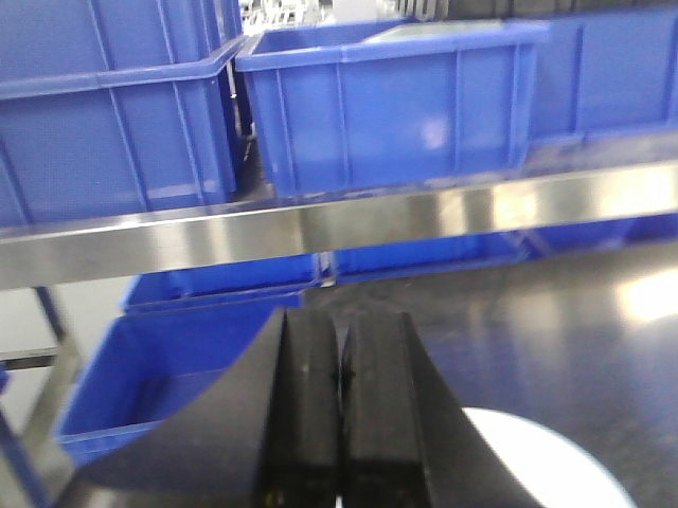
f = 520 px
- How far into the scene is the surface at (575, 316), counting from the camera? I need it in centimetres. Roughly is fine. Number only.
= 52
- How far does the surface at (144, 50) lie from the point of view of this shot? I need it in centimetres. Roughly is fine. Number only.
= 56
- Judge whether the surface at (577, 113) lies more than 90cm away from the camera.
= No.
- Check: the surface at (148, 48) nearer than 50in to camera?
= Yes.
